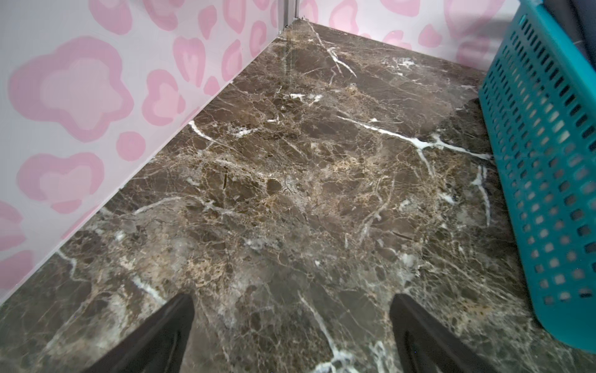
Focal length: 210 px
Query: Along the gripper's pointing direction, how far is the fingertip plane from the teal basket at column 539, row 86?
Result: Depth-wise, along the approach, the teal basket at column 539, row 86 lies in front of the fingers by 13.1 centimetres.
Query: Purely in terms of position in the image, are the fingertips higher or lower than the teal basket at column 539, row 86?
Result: The fingertips are lower in the image.
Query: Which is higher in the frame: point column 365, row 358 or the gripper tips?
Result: The gripper tips are higher in the frame.
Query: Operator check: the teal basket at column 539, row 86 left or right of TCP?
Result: The teal basket at column 539, row 86 lies to the gripper's right.
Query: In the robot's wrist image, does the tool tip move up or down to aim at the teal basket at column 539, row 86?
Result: Pointing the TCP at the teal basket at column 539, row 86 means moving it in the image up.
